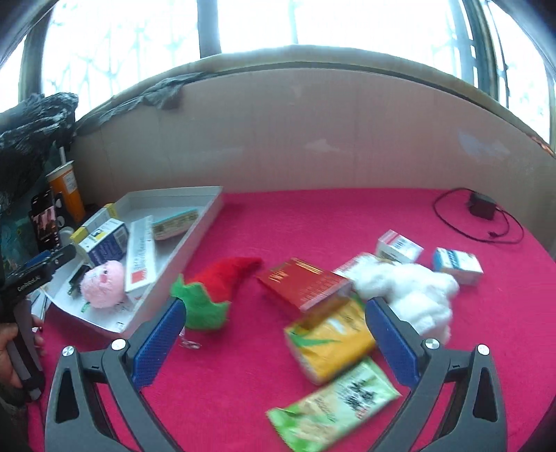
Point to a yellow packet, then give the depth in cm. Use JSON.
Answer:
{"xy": [330, 344], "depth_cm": 14.0}

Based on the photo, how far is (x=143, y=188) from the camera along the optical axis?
44.1cm

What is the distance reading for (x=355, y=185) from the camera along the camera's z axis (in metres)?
0.423

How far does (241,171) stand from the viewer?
0.419 m

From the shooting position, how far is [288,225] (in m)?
0.327

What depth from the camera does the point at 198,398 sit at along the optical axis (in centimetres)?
12.9

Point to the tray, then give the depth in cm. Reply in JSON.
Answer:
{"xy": [205, 223], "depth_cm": 30.7}

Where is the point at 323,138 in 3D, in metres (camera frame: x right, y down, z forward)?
(0.092, -0.184, 0.374)

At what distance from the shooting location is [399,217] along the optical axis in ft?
1.051

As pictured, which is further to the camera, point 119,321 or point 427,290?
point 119,321

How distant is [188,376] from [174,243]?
207 mm

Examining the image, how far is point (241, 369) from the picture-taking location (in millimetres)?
154

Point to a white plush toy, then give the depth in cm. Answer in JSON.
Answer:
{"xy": [407, 292], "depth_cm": 15.3}

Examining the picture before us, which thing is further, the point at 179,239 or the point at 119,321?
the point at 179,239

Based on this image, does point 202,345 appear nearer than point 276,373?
No

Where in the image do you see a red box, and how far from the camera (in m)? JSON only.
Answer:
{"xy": [306, 282], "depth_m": 0.181}

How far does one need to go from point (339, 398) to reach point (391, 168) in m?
0.434

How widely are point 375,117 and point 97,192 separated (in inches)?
28.27

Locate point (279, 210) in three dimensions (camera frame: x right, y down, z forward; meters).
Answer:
(0.007, -0.042, 0.368)

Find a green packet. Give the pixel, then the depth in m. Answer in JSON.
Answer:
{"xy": [334, 407], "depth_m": 0.111}

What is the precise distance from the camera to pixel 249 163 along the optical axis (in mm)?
408

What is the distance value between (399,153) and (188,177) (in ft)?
1.504
